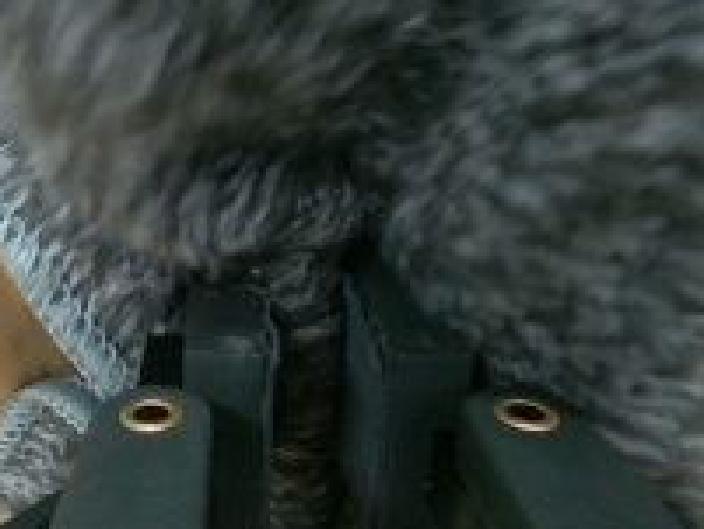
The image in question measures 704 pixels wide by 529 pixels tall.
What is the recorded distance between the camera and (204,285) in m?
0.088

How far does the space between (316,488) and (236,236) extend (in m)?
0.034

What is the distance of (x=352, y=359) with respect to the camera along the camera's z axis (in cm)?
8.8

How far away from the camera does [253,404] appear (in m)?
0.077

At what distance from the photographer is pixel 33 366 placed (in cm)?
10.7

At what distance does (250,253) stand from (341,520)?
36 mm

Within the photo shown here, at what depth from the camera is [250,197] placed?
8.5 centimetres

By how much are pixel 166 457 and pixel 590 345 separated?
43mm

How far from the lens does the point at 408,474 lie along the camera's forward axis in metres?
0.081

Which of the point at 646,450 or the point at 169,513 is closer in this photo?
the point at 169,513

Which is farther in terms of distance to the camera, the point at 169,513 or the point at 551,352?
the point at 551,352

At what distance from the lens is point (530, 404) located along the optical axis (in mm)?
77

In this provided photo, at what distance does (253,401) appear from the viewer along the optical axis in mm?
77

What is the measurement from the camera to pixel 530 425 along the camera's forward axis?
74 millimetres

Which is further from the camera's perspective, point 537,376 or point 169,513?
point 537,376

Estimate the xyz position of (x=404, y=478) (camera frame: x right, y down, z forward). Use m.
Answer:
(0.005, 0.022, 0.081)

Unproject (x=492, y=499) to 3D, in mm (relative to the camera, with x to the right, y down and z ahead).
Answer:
(11, 20, 68)

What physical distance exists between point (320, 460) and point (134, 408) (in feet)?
0.106

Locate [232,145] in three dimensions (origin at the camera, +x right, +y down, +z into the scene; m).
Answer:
(-0.013, -0.013, 0.081)

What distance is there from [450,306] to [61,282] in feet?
0.150
